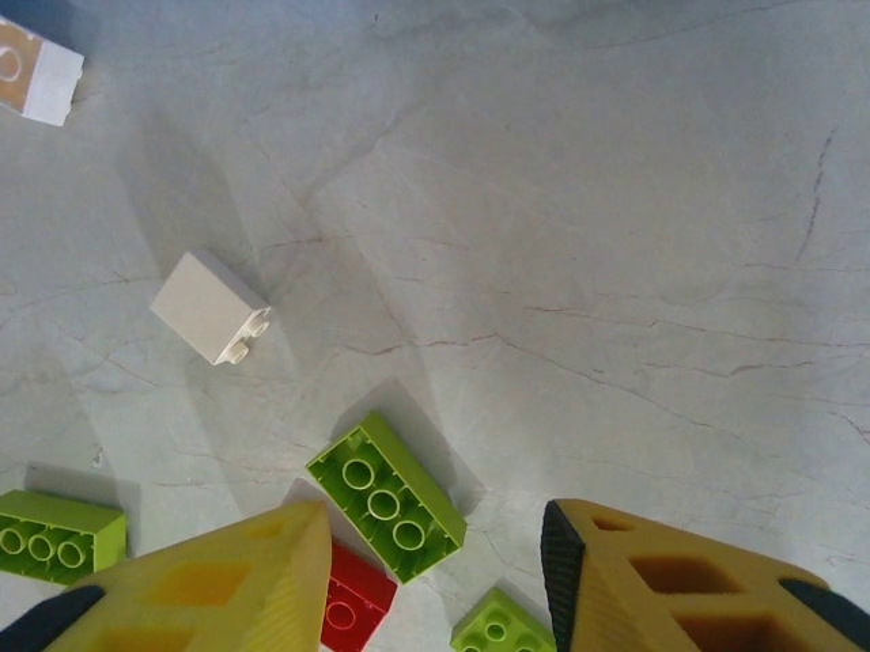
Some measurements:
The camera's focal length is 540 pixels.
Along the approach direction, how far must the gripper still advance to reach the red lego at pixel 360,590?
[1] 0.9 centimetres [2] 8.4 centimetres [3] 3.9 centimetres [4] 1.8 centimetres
[2] 8.4 centimetres
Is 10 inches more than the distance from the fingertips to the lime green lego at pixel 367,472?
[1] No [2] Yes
[2] Yes
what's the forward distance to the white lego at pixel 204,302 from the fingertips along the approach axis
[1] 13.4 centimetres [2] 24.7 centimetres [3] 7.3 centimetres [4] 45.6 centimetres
[1] 13.4 centimetres
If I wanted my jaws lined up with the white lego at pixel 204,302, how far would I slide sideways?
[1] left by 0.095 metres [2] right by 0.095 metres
[1] left by 0.095 metres
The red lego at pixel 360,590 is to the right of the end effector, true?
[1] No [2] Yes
[1] No
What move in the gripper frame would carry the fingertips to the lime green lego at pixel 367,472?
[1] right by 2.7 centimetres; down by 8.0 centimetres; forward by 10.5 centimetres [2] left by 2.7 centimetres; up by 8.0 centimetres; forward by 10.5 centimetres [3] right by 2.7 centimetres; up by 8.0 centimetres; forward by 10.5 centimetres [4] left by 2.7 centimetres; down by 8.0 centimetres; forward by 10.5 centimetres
[4] left by 2.7 centimetres; down by 8.0 centimetres; forward by 10.5 centimetres
